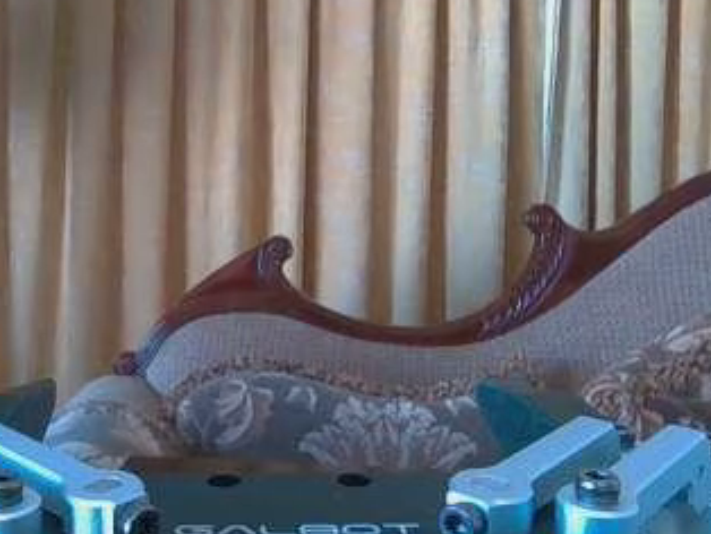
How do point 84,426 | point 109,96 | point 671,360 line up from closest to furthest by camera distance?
point 84,426 → point 671,360 → point 109,96

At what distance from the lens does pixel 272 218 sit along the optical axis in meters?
2.45

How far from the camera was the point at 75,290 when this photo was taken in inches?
96.25

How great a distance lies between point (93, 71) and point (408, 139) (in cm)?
88.5

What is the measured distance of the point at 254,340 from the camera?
1.84 meters

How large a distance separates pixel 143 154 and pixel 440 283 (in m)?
0.89

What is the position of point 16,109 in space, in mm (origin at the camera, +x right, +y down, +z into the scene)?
(-941, -436, 2359)

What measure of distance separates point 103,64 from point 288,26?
52.4cm

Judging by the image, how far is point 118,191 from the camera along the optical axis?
243.0cm

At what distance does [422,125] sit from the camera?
2.43 meters

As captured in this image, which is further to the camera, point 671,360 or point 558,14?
point 558,14

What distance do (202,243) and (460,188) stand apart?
2.354 feet

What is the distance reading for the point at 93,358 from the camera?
2.47 m

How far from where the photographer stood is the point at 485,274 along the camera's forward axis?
2.47 metres

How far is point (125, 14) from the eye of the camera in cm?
235.5

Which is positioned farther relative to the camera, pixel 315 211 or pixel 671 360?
pixel 315 211

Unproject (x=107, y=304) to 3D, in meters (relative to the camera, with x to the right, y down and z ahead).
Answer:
(-0.701, 0.107, 2.470)

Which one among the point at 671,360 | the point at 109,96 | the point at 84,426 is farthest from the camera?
the point at 109,96

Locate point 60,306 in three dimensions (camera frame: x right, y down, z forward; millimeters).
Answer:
(-838, 115, 2463)

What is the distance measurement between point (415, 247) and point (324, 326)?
2.025 feet

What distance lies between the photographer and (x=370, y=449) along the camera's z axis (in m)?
1.66

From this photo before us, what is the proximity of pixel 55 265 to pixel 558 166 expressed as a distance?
1407mm

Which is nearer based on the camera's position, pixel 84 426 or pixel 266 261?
pixel 84 426
